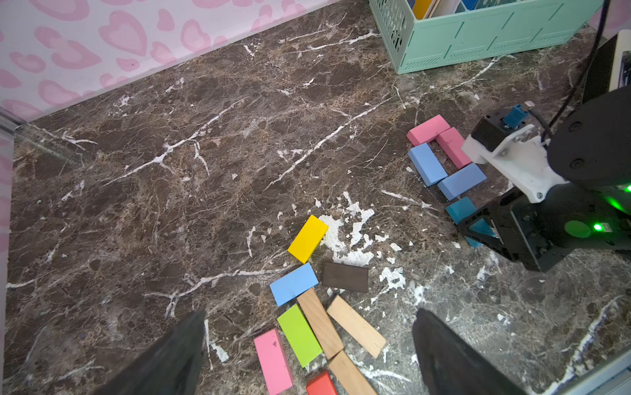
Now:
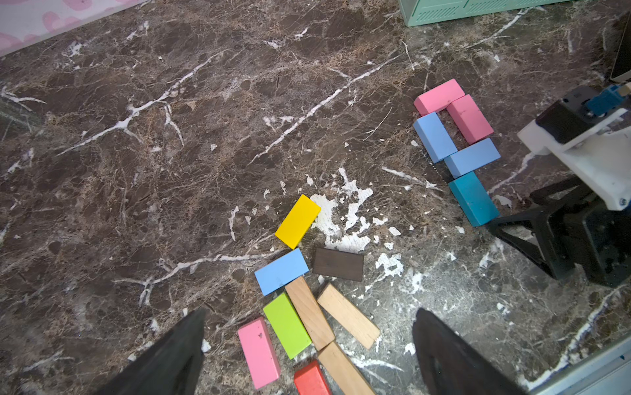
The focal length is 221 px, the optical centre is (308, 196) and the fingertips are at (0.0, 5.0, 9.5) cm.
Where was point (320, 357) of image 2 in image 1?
[331, 366]
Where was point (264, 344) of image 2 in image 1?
[278, 352]
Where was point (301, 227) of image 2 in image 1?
[311, 243]
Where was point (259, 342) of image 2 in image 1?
[273, 351]
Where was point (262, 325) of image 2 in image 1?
[276, 335]
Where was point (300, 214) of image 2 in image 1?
[309, 232]
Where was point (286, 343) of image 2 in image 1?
[298, 352]
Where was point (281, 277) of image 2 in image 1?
[293, 289]
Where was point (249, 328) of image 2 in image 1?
[264, 337]
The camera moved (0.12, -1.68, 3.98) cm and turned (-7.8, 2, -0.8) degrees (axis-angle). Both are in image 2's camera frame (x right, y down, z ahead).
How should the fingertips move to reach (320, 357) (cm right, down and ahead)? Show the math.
Same point in image 1: (331, 366)
Lens distortion: small
Corrected for the turn = (331, 366) rotated by (7.8, -2, 0.8) degrees = (320, 322)
Shift in y = 322 - 357 = -35 px
Pixels from centre = 322 - 196 = 126 px
Depth = (focal length * move down - pixels from centre * move ahead) / shift = (221 * (-1.68) - 126 * 3.98) / (-35) = (-371.28 - 501.48) / (-35) = -872.76 / (-35) = 24.9 cm
Right of the camera ≈ 1.3 cm
Down from the camera ≈ 17.0 cm
Offset = (right, down, depth) - fingertips = (1.3, 17.0, 24.9) - (0.0, 5.0, 9.5) = (1.3, 12.0, 15.4) cm
If I closed now, would that point be between the fingertips? no
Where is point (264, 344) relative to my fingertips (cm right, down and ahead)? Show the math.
Same point in image 1: (278, 352)
Lens distortion: small
Corrected for the turn = (278, 352) rotated by (7.8, -2, 0.8) degrees = (271, 311)
Shift in y = 311 - 344 = -33 px
Pixels from centre = 311 - 196 = 115 px
Depth = (focal length * move down - pixels from centre * move ahead) / shift = (221 * (-1.68) - 115 * 3.98) / (-33) = (-371.28 - 457.7) / (-33) = -828.98 / (-33) = 25.1 cm
Right of the camera ≈ -5.1 cm
Down from the camera ≈ 15.7 cm
Offset = (right, down, depth) - fingertips = (-5.1, 15.7, 25.1) - (0.0, 5.0, 9.5) = (-5.1, 10.7, 15.6) cm
If I closed now, would that point be between the fingertips? no
